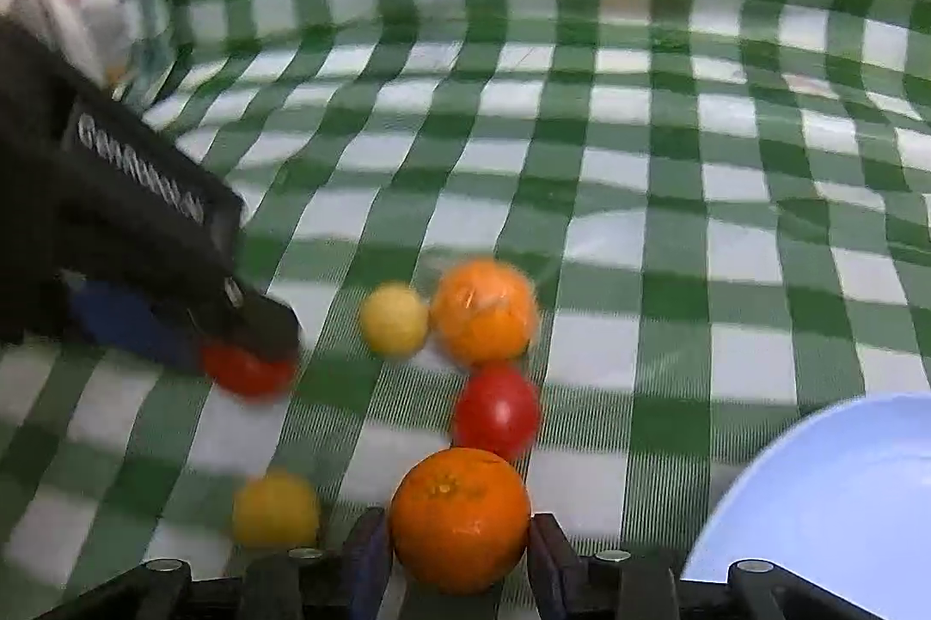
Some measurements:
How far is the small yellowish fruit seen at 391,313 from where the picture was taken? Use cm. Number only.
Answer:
23.2
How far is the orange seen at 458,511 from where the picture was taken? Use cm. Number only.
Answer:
13.0
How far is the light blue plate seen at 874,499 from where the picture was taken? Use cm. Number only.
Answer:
17.7
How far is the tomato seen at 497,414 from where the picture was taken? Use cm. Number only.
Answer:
19.2
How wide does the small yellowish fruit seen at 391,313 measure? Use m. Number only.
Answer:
0.026
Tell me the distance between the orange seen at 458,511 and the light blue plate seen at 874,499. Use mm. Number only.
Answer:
146
